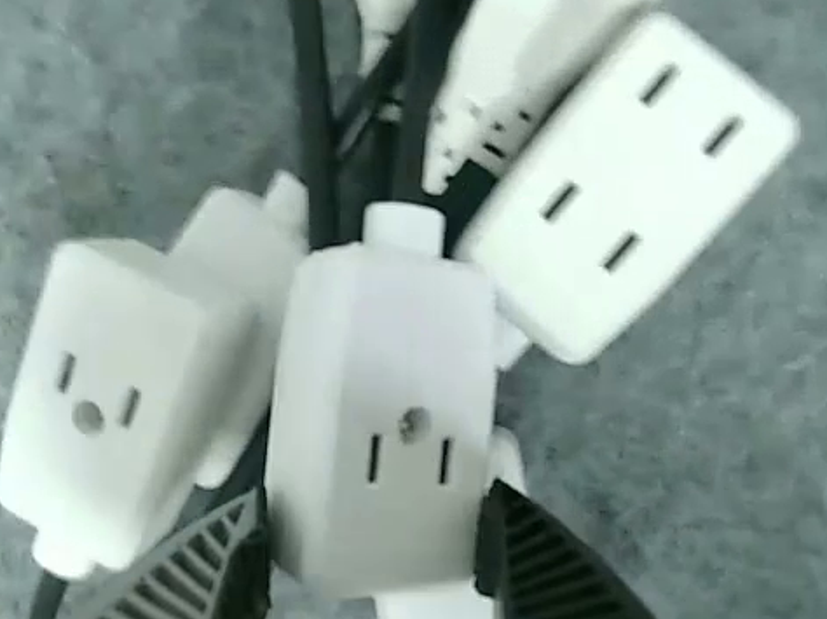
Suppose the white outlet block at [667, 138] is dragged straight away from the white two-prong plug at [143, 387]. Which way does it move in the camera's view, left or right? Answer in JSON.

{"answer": "right"}

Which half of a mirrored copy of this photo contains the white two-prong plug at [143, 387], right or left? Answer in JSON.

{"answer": "right"}

